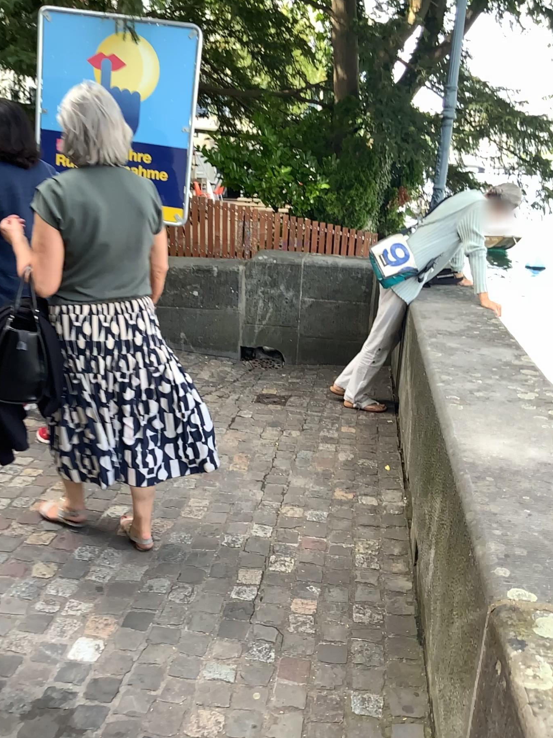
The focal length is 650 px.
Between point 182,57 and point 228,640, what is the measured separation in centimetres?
358

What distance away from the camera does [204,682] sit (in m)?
1.87

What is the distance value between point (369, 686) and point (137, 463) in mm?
1113

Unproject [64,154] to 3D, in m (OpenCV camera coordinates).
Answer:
(-0.69, -0.69, 2.10)

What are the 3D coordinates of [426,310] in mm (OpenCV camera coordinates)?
(797, -309, 3451)

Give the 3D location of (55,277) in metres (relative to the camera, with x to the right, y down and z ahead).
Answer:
(-0.71, -0.30, 2.08)

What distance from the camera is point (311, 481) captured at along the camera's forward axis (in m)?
3.14

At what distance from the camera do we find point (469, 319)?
3.31 meters

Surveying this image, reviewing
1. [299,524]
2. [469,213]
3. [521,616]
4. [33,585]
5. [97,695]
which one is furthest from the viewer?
[469,213]

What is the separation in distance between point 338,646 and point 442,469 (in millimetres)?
692

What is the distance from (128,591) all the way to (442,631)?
41.2 inches

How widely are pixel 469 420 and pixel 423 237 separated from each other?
1902 millimetres

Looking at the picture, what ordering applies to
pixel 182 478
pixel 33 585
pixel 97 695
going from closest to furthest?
pixel 97 695 → pixel 33 585 → pixel 182 478

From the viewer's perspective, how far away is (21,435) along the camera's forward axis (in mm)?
2220

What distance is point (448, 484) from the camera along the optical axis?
1952 millimetres

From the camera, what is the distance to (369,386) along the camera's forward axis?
410cm

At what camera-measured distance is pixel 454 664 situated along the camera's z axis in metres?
1.84

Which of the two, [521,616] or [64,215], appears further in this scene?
[64,215]

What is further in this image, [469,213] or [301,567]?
[469,213]

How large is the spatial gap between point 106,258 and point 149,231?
180 millimetres

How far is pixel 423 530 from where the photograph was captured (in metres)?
2.33

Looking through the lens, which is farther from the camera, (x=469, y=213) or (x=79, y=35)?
(x=79, y=35)

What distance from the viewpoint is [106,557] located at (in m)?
2.43
